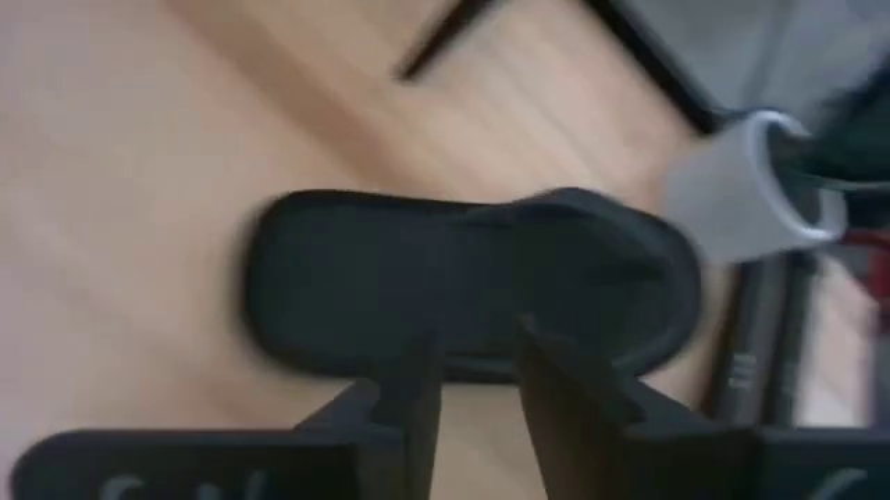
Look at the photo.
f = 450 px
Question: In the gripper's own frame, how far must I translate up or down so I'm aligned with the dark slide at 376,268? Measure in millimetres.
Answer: down 24mm

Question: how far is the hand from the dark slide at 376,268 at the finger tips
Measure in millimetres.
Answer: ~105mm

